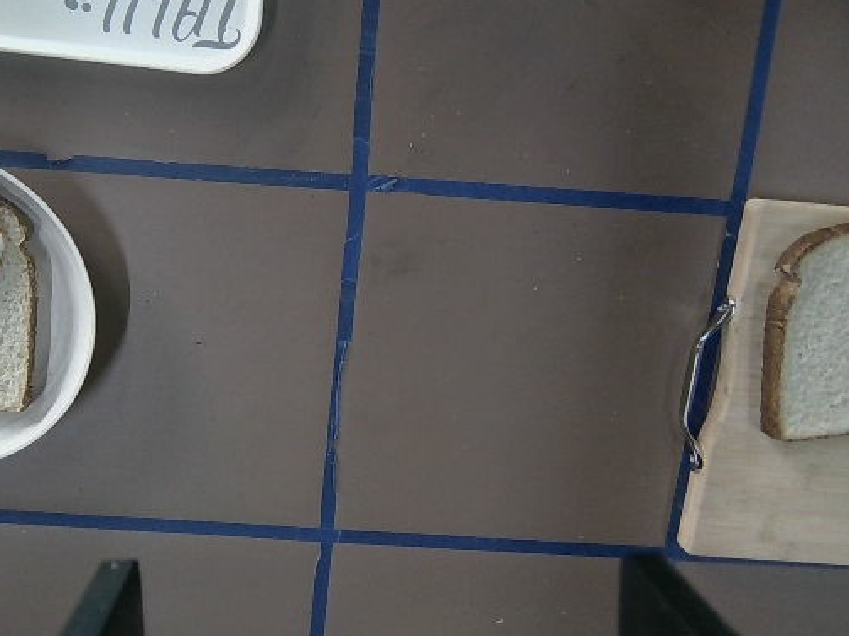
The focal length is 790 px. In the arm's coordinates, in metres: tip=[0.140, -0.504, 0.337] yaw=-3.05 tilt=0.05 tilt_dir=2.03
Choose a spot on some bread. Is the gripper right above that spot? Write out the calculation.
Bread: pixel (807, 387)
Going straight down, the gripper lands at: (328, 298)
Error right in the image ~ 0.297 m
Error up in the image ~ -0.058 m
Image right, in the arm's axes = (cos(yaw), sin(yaw)) = (cos(-3.05), sin(-3.05)) = (-0.996, -0.091)
Image up, in the arm's axes = (-sin(yaw), cos(yaw)) = (0.091, -0.996)
Move = error right * image right + error up * image up = 0.297 * (-0.996, -0.091) + (-0.058) * (0.091, -0.996) = (-0.301, 0.031) m
Goal = tip + move = (0.140, -0.504) + (-0.301, 0.031) = (-0.161, -0.473) m
Distance to move = sqrt((-0.301)**2 + 0.031**2) = 0.303 m
Lined up (within 0.02 m)? 0.303 >= 0.02, so no
